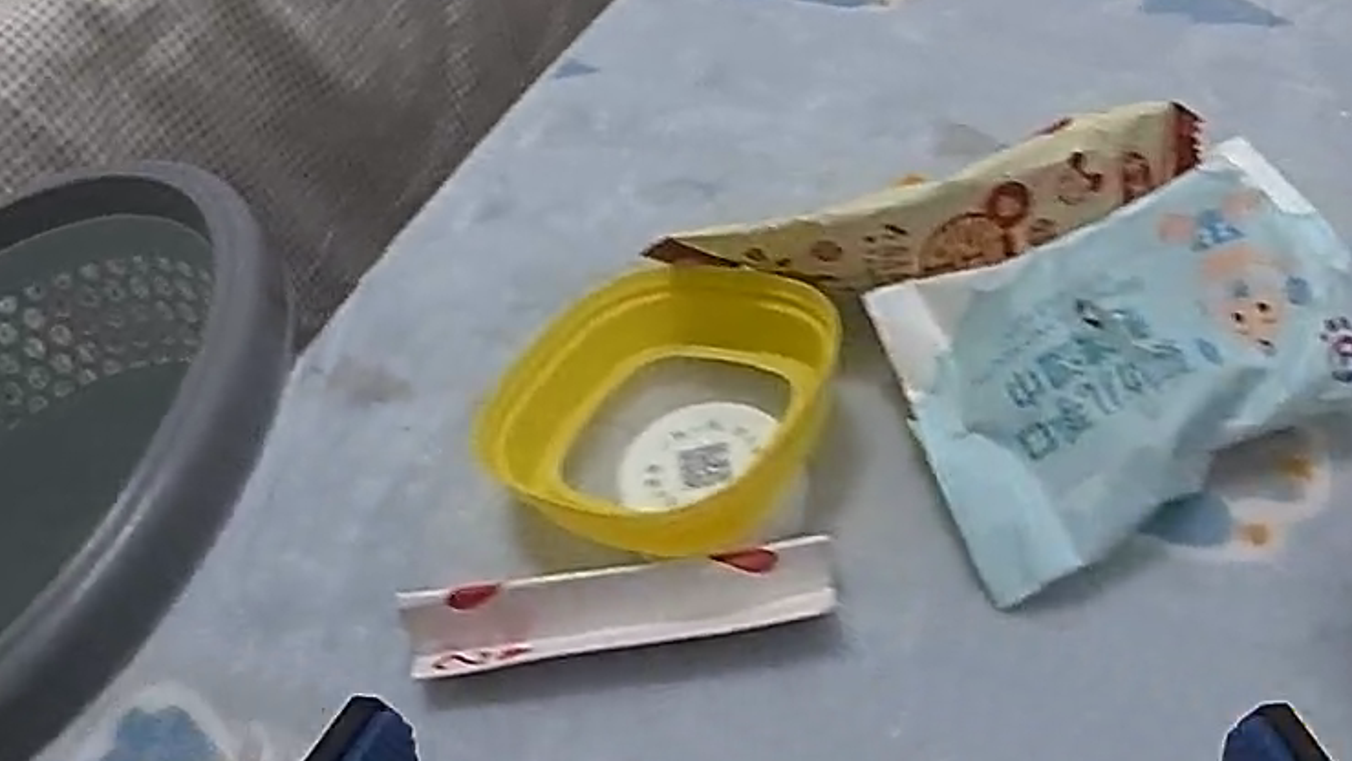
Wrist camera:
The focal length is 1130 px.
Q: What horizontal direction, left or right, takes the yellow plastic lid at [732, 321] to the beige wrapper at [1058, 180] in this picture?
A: right
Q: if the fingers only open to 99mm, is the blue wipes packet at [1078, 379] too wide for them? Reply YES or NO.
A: NO
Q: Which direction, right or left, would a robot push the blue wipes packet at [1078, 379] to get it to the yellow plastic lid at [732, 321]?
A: left
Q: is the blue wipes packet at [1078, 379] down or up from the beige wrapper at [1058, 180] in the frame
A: down
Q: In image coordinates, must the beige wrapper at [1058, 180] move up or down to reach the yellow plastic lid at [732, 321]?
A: down
